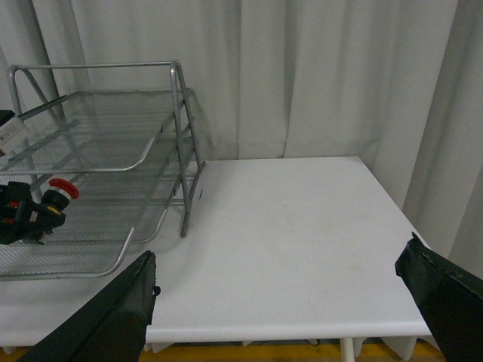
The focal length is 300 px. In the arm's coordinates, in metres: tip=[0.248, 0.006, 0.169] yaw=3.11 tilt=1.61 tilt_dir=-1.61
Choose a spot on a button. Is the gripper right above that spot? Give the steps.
Button: pixel (69, 185)
Going straight down, the gripper lands: below the picture
Offset right in the picture ≈ -0.255 m
Offset up in the picture ≈ 0.296 m
Picture right, in the arm's axes = (cos(yaw), sin(yaw)) = (cos(3.11), sin(3.11)) = (-1.000, 0.032)
Picture up, in the arm's axes = (-sin(yaw), cos(yaw)) = (-0.032, -1.000)
Move = offset right × picture right + offset up × picture up = -0.255 × (-1.000, 0.032) + 0.296 × (-0.032, -1.000) = (0.246, -0.304) m
New position = tip + move = (0.248, 0.006) + (0.246, -0.304) = (0.494, -0.298) m
Distance to move = √(0.246² + (-0.304)²) = 0.391 m
Lined up (within 0.02 m)? 0.391 ≥ 0.02, so no
